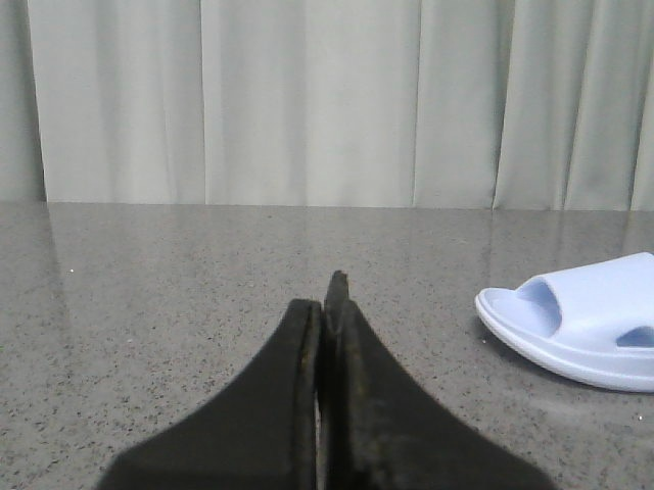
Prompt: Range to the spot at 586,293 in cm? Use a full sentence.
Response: The camera depth at the spot at 586,293 is 34cm.

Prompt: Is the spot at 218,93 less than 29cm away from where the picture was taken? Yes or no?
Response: No

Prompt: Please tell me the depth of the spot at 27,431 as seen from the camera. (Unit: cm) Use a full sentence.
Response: The spot at 27,431 has a depth from the camera of 27cm.

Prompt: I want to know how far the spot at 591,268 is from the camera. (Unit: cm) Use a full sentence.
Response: The spot at 591,268 appears at a camera distance of 36cm.

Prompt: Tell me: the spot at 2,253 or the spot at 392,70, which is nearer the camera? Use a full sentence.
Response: Comparing the spot at 2,253 with the spot at 392,70, the nearer to the camera is the spot at 2,253.

